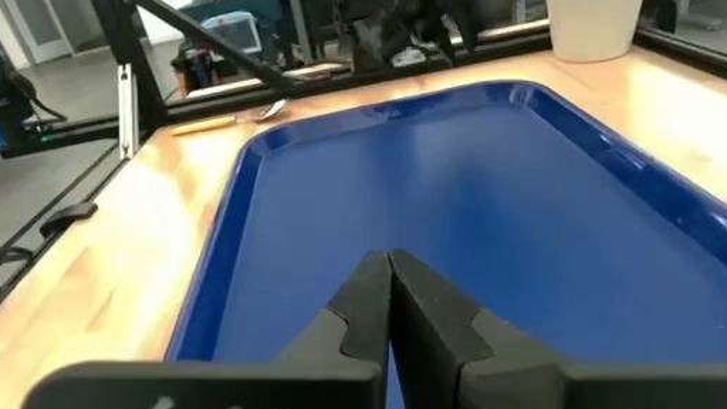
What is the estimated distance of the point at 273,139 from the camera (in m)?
0.563

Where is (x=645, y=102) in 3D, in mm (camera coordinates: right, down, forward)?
(293, -106, 486)

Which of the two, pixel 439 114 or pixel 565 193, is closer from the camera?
pixel 565 193

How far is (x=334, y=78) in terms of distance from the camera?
719mm

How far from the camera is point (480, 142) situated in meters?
0.477

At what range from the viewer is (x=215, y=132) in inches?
26.50

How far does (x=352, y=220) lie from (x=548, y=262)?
159 millimetres

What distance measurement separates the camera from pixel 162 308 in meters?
0.342

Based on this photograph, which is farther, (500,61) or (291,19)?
(291,19)

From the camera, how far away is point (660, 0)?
0.665m

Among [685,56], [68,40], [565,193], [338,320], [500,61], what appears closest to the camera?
[338,320]

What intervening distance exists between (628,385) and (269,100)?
0.745 meters

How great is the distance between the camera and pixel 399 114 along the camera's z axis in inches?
22.48

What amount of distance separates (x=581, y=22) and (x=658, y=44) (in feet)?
0.339

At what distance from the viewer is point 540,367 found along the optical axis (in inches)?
1.63

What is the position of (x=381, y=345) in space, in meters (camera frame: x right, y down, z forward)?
(0.002, 0.019, 0.064)

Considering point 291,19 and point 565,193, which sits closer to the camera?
point 565,193

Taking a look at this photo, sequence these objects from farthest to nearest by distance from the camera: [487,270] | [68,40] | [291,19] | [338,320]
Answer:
[68,40]
[291,19]
[487,270]
[338,320]

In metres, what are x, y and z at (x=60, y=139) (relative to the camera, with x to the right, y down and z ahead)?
(-0.530, -0.113, 0.767)

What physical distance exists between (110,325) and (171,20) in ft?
1.672

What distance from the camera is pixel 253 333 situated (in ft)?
0.995

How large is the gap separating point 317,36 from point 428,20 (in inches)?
113.00

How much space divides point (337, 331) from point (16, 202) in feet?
12.666
